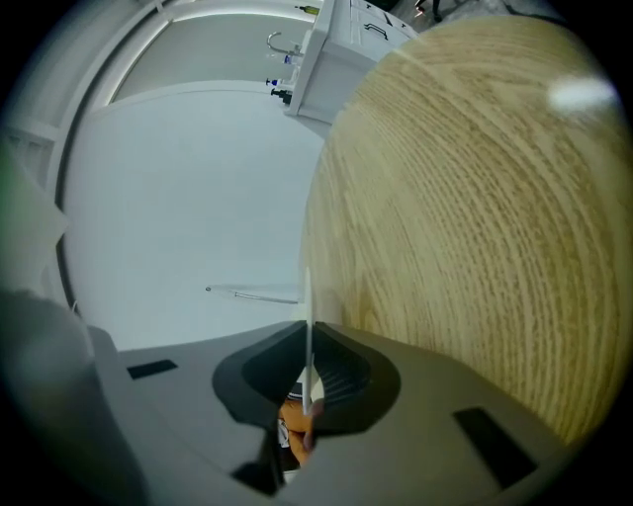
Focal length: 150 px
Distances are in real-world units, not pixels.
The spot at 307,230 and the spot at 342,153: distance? 22.3 cm
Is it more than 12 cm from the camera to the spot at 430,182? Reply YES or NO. NO
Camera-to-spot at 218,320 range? 75.8 cm
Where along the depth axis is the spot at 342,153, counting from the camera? 19.0 cm
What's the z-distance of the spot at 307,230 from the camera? 38.6 cm
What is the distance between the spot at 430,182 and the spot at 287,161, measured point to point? 79.0 cm
